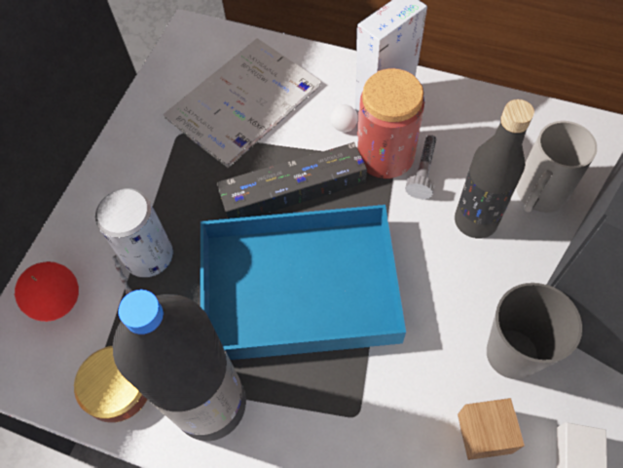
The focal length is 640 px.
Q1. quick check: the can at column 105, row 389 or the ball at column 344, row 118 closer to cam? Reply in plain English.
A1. The can, it seems.

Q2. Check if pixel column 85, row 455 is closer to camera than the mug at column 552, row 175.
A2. nope

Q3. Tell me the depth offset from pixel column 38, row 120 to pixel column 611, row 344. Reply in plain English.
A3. Estimated -323 mm.

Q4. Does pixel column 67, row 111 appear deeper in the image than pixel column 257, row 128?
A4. yep

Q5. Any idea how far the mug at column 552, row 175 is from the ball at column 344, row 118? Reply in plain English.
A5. I get 293 mm.

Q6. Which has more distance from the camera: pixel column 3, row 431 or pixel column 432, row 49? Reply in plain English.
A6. Pixel column 3, row 431.

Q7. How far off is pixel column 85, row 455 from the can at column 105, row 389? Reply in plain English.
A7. 890 mm

